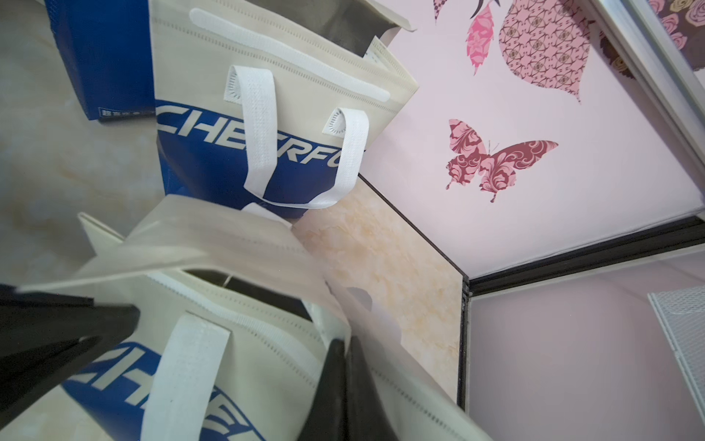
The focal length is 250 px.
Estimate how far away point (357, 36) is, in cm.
22.1
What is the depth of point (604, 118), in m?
0.378
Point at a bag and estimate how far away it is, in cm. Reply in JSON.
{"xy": [255, 83], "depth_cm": 17.6}
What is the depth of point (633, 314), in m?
0.404
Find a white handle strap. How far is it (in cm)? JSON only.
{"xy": [194, 388], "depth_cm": 12.9}
